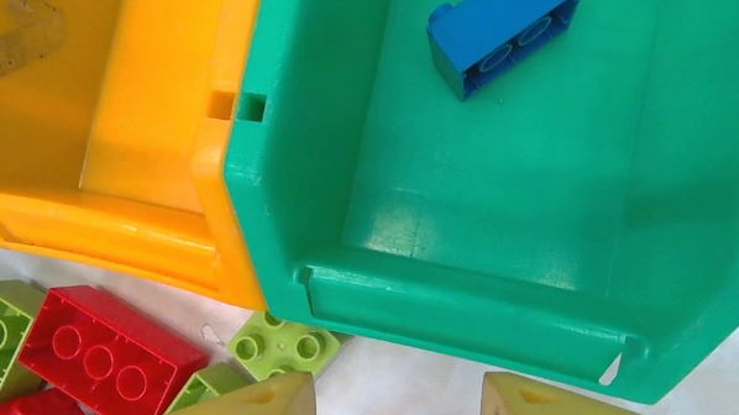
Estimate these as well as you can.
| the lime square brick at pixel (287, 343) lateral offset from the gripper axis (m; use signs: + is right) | -0.04 |
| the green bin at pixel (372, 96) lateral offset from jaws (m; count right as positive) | -0.01 |
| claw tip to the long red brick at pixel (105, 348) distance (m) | 0.14 |
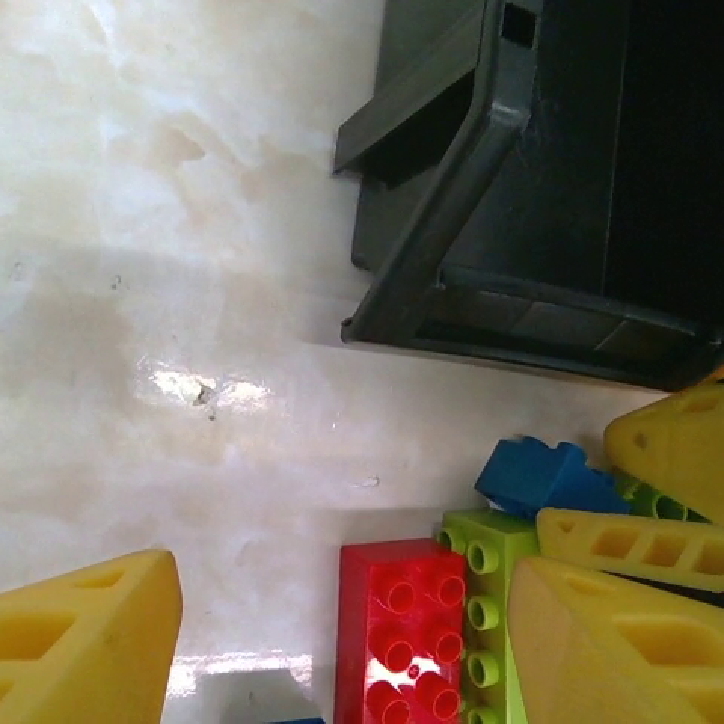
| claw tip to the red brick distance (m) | 0.08 |
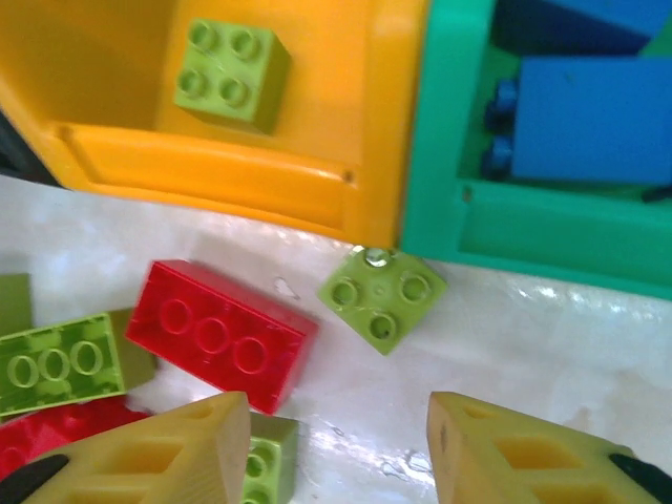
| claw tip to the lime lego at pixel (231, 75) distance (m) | 0.11 |
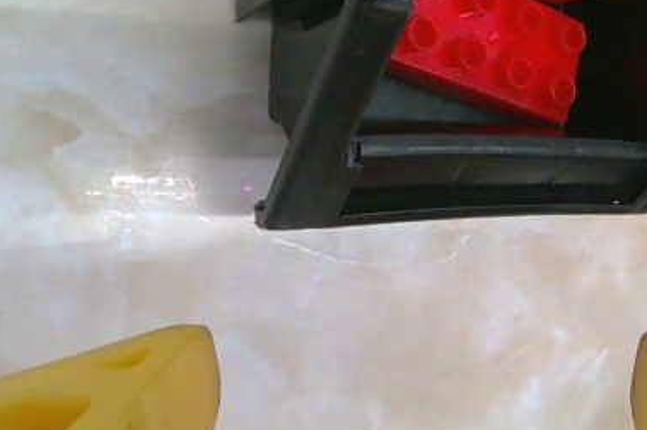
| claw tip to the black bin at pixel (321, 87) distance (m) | 0.05 |
